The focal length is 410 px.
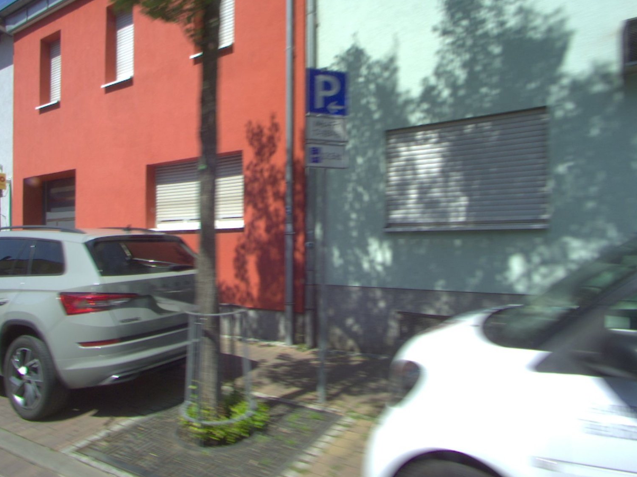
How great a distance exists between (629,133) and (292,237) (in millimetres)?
3971

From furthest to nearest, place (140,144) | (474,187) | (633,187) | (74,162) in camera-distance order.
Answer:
(74,162)
(140,144)
(474,187)
(633,187)

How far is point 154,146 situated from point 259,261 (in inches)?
125

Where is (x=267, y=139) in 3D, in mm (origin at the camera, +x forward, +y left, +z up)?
(6371, 794, 1470)

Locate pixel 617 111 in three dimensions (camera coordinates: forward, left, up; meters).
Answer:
(4.46, -3.02, 1.24)

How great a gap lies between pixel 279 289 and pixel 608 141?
4.29 meters

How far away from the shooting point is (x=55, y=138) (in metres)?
9.16

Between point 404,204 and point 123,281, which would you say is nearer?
point 123,281

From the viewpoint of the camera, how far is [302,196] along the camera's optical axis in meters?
6.06

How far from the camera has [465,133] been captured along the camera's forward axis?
16.9ft

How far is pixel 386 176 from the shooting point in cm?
558

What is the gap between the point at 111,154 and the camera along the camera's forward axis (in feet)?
26.7

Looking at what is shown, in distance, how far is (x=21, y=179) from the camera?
9.85 metres

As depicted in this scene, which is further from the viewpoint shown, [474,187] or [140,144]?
[140,144]

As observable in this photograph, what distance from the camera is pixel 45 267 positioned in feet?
11.2

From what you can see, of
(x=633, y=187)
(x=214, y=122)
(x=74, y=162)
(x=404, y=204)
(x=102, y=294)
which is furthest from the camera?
(x=74, y=162)

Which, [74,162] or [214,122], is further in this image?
[74,162]

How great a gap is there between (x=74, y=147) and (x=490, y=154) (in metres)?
8.31

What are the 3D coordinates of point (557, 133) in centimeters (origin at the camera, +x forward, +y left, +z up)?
(470, -258, 109)

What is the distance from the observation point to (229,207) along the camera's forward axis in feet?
21.9

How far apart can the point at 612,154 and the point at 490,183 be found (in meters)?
1.15

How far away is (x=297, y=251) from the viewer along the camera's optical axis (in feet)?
20.0

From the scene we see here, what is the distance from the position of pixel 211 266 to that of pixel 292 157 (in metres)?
3.36
